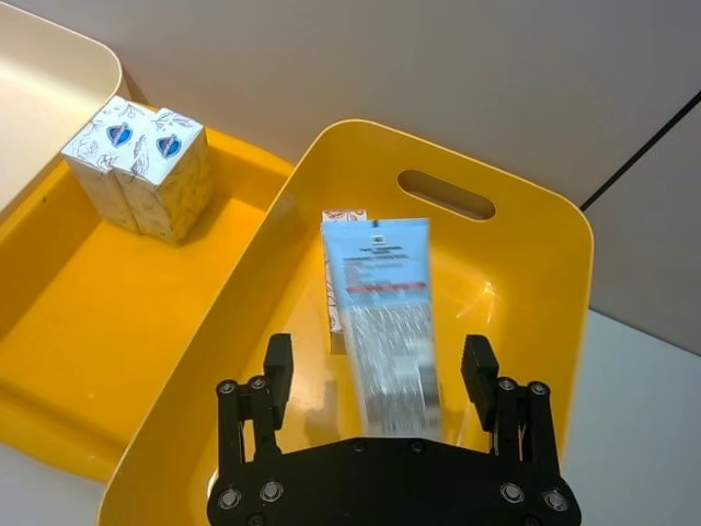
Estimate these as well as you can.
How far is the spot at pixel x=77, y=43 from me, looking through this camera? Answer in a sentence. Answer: I'd estimate 375 millimeters.
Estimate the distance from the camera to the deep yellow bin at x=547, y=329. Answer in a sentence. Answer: That's 298 millimeters.
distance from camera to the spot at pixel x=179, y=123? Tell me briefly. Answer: Close to 307 millimeters.
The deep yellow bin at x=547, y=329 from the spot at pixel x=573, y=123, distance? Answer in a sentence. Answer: It comes to 137 millimeters.
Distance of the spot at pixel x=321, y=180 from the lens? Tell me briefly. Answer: 335 millimeters.
